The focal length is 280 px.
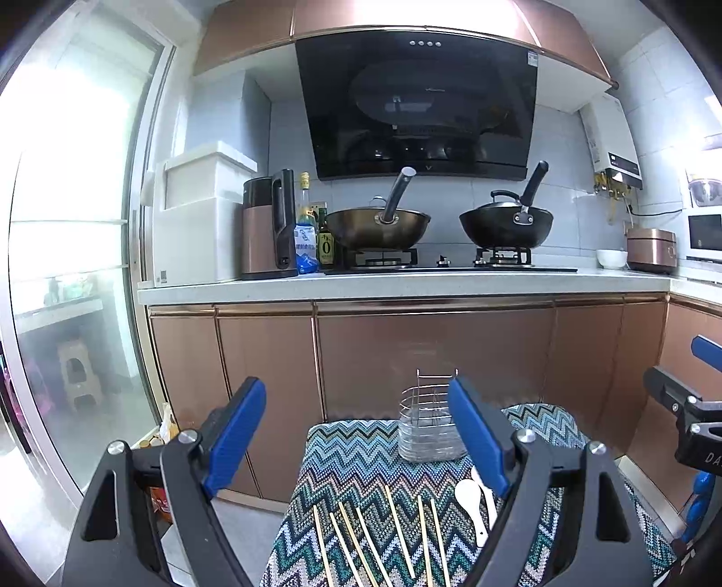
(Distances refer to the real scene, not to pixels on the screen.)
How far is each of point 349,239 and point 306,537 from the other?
73.7 centimetres

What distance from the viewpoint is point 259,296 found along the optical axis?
59.8cm

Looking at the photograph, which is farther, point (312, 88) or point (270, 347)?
point (312, 88)

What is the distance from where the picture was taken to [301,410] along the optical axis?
0.647 metres

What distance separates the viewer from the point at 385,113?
0.731m

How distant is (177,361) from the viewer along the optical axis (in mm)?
665

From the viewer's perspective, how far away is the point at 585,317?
537 mm

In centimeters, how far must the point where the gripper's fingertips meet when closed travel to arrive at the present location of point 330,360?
49.7

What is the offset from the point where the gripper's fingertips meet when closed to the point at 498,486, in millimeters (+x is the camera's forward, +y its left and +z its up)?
(-71, -41, -18)

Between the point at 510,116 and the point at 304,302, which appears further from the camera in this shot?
the point at 510,116

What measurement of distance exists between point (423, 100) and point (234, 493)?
1.490m

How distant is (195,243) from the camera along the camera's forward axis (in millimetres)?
599

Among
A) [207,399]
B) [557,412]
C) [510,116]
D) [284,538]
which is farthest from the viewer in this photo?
[510,116]

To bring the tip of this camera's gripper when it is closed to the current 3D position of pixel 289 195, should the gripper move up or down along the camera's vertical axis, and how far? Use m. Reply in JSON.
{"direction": "up", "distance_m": 0.284}

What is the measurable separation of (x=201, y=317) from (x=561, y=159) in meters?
1.627

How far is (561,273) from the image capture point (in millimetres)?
532

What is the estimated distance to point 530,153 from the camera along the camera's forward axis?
972 mm

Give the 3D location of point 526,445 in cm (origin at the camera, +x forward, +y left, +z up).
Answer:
(6.5, -5.2, -4.3)

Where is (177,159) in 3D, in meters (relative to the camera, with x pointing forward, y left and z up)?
(0.571, 0.500, 0.402)

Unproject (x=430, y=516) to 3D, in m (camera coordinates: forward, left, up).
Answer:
(0.325, -0.113, -0.329)

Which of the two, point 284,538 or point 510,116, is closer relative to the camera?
point 284,538

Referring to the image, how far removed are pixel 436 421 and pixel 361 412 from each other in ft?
0.761

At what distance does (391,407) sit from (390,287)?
0.934ft

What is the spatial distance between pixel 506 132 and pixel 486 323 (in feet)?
2.641

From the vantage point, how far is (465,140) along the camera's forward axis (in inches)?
34.47

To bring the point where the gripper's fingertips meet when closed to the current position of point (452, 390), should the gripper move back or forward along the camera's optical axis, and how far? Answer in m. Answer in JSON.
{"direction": "back", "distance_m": 0.020}

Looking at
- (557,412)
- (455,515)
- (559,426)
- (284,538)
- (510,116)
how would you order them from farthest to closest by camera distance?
1. (510,116)
2. (557,412)
3. (559,426)
4. (455,515)
5. (284,538)
